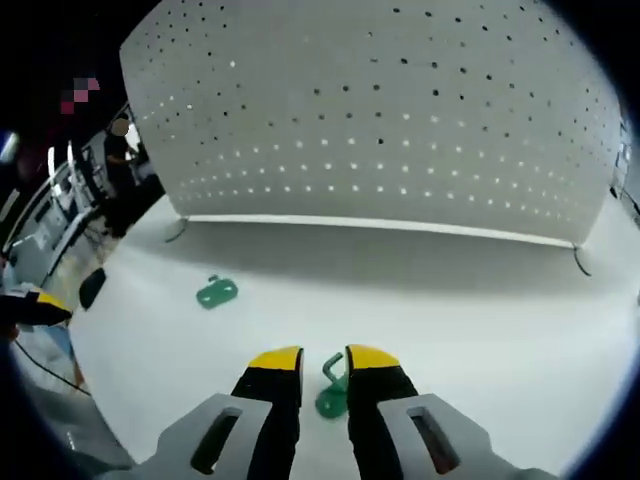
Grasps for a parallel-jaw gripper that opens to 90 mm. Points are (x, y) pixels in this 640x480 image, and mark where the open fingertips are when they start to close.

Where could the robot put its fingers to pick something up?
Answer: [[221, 275], [227, 318]]

